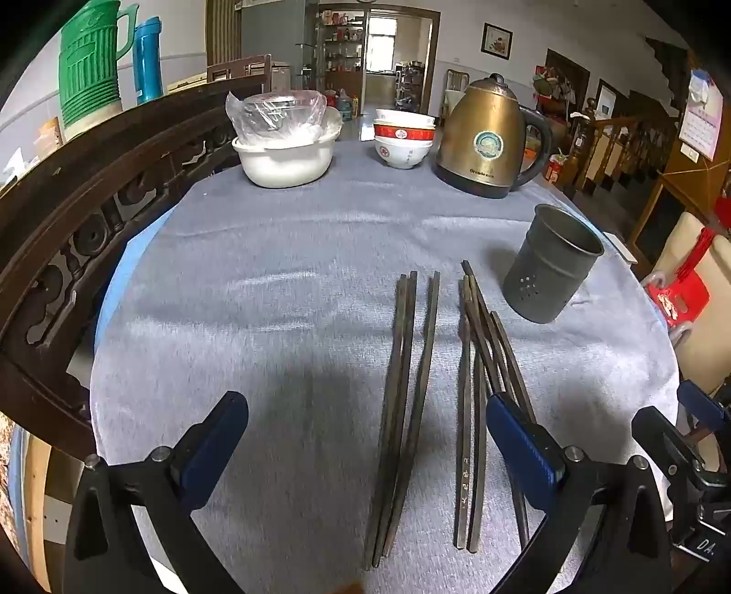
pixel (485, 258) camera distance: 0.287 m
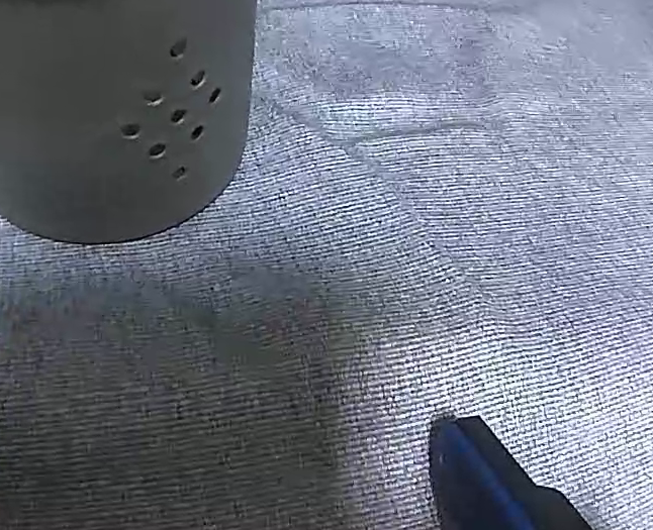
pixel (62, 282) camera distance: 0.130 m
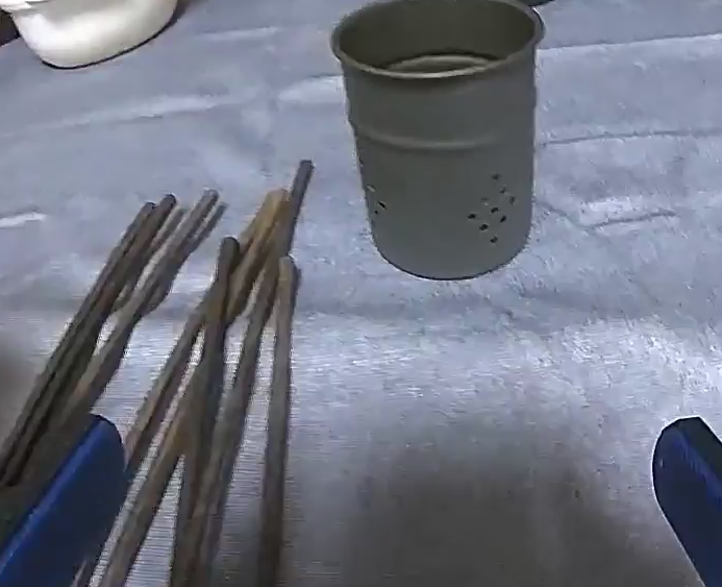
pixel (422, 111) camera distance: 0.215 m
